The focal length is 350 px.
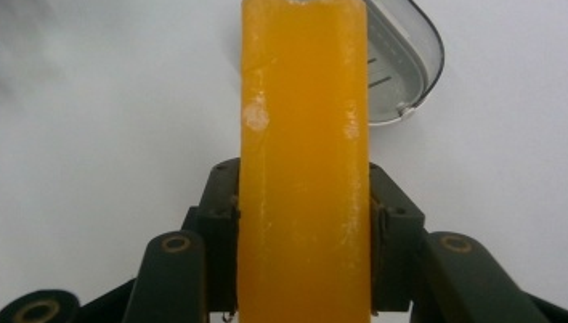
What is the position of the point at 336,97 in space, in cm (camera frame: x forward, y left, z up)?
(8.4, -1.2, 1.5)

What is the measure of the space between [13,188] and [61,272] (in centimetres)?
6.9

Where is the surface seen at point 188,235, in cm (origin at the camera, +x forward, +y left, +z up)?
(7.3, 2.0, -1.6)

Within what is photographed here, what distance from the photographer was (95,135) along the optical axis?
0.24m

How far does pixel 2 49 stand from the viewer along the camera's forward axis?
0.26 metres

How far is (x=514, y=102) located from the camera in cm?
26.6

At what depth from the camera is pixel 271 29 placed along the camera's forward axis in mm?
86

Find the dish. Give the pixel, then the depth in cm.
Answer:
(406, 53), 22.0 cm

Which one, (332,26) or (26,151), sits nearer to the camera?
(332,26)

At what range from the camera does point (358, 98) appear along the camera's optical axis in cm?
8.5

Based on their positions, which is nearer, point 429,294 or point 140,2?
point 429,294

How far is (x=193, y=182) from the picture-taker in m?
0.23

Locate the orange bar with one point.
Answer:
(304,174)

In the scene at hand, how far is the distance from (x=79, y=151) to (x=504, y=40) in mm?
332

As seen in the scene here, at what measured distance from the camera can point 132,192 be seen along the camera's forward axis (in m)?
0.23

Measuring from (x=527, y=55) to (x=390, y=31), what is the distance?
0.444 feet

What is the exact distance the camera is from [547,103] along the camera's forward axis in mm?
268

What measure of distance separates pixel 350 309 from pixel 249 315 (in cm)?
2.3

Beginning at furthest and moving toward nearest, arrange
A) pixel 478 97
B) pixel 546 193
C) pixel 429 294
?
pixel 478 97 → pixel 546 193 → pixel 429 294
